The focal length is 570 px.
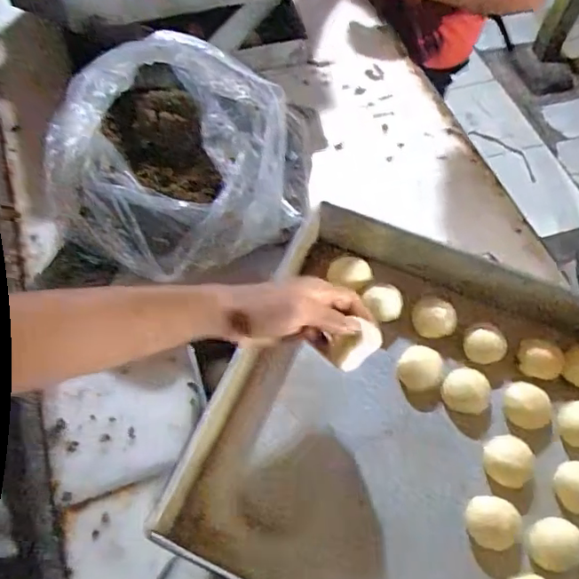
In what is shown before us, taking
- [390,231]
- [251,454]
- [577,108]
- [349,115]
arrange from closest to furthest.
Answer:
[251,454] < [390,231] < [349,115] < [577,108]

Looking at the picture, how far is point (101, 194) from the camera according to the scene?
2.344 feet

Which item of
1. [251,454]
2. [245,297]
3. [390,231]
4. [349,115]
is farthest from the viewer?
[349,115]

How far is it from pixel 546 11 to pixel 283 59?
71.15 inches

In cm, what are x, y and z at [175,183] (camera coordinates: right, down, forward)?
(-16.0, -14.9, 80.4)

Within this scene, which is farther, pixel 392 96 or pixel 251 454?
pixel 392 96

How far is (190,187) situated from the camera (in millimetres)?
803

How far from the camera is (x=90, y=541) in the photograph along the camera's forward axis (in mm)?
626

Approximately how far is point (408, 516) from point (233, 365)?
23.7 cm

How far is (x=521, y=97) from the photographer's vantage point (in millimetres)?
2307

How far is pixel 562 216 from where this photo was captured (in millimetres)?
2114

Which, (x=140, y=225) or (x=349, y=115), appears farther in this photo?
(x=349, y=115)

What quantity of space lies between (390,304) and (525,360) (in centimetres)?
16.3

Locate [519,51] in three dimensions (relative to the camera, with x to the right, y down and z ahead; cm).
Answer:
(101.0, -104.5, 251.3)

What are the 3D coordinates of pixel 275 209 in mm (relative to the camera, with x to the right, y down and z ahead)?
(-18, -107, 760)

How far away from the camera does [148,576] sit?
612mm

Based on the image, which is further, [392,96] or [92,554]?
[392,96]

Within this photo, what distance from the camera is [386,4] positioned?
1.09 meters

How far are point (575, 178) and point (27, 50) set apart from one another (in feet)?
6.24

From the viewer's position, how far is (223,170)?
0.75 meters

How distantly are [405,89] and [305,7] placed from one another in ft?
0.71

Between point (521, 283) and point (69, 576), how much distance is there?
592 mm

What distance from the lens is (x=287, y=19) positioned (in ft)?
3.07
